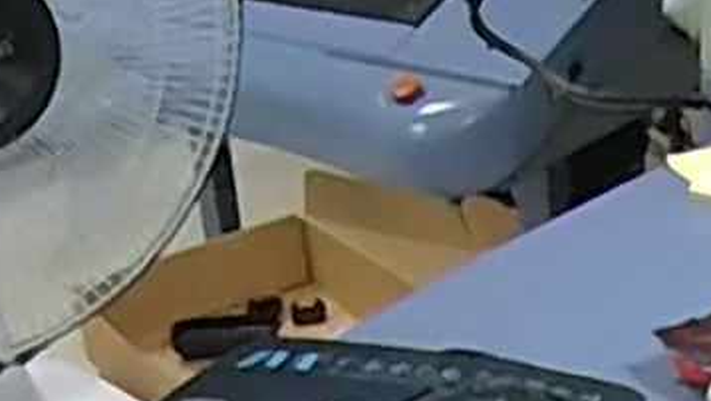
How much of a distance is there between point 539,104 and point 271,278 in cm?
39.5

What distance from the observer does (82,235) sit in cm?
107.9

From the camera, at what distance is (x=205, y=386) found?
0.769 m

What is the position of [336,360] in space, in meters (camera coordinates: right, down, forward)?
(-0.011, 0.091, 0.778)

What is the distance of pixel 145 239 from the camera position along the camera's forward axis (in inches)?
43.98

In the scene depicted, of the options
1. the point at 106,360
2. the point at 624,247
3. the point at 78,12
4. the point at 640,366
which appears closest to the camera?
the point at 640,366

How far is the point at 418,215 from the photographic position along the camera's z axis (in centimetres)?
165.9

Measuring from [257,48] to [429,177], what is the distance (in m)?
0.290

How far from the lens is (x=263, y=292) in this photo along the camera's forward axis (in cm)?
144.6

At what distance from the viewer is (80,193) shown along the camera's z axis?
3.427 feet

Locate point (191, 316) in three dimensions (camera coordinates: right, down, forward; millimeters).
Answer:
(-167, 119, 1405)

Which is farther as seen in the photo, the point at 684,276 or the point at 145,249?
the point at 145,249

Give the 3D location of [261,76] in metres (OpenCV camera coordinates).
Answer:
(-0.124, -0.164, 1.825)

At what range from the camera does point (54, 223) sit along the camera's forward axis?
41.31 inches

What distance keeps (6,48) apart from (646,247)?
44.7 cm

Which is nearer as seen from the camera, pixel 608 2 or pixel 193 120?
pixel 193 120

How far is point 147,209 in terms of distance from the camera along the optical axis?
1.101 m

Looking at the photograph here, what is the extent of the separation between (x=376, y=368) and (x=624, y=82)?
42.55 inches

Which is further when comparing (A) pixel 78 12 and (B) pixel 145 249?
(B) pixel 145 249

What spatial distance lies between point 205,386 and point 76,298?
0.376 m

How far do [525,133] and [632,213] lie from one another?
72.0cm

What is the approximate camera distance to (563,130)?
173.6cm

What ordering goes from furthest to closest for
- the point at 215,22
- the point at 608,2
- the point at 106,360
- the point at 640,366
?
the point at 608,2 > the point at 106,360 > the point at 215,22 > the point at 640,366
